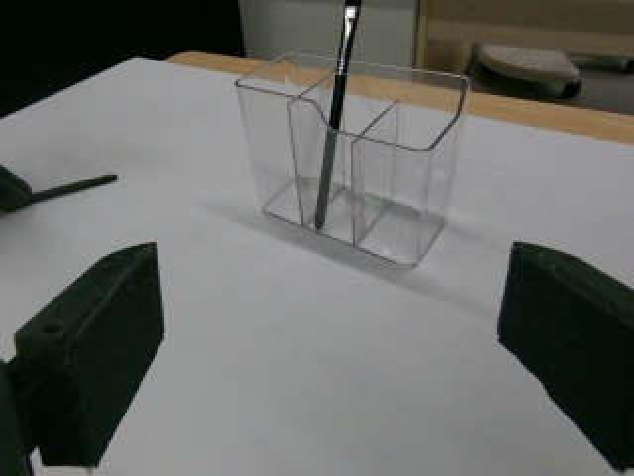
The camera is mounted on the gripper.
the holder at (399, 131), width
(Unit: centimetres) 13.0 cm
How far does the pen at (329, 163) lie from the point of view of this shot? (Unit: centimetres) 25.3 cm
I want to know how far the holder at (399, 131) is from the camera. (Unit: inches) 11.0 in
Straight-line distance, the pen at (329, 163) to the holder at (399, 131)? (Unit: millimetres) 60 mm
